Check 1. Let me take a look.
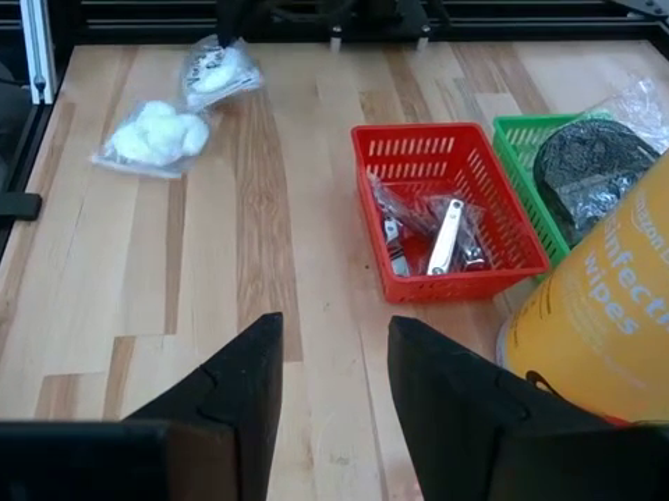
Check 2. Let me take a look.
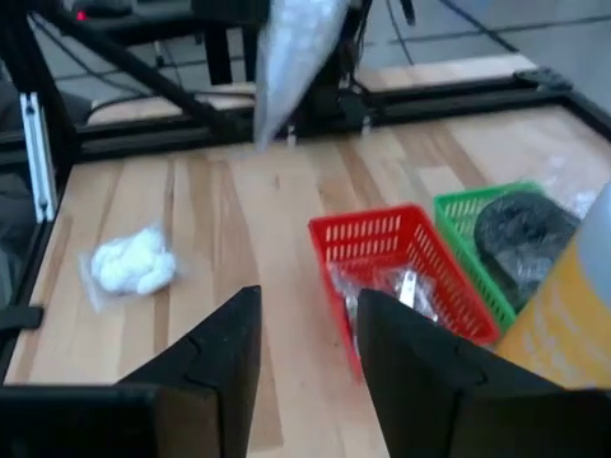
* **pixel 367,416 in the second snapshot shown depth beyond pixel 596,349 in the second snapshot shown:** 0.135 meters
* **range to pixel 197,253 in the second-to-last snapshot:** 0.356 meters
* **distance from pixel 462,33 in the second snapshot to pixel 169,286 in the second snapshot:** 3.352 meters
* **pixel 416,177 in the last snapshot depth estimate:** 0.532 meters
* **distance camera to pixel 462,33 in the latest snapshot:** 3.121 meters
